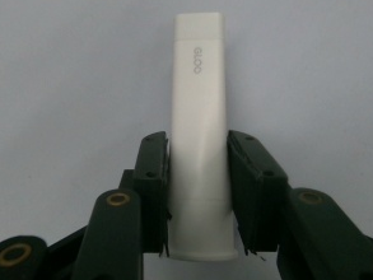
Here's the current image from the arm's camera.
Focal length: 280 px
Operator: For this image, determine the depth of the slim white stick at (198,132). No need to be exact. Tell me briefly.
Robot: Approximately 3 in.
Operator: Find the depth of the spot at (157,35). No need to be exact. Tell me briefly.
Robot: Maybe 5 in.
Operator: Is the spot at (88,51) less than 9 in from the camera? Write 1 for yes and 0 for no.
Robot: 1
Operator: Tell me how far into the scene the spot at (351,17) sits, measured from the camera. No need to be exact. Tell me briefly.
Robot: 5 in from the camera.
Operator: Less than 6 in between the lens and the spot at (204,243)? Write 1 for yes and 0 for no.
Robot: 1
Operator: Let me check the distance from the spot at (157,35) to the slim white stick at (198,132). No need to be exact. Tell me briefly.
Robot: Around 3 in, point to point.
